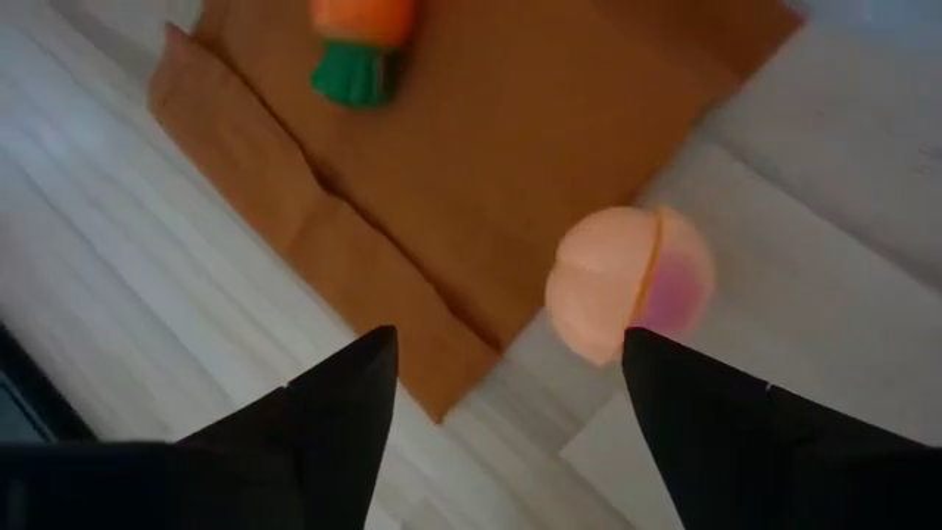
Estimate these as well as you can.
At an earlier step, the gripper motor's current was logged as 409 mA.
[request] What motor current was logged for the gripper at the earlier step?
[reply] The logged gripper motor current was 409 mA.
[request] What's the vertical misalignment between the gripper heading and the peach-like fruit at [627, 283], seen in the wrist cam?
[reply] Up 0.5cm.
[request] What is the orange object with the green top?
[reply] Apparently a toy carrot
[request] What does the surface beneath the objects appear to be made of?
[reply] Pale wood or wood-look material
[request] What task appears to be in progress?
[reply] Picking up a toy fruit
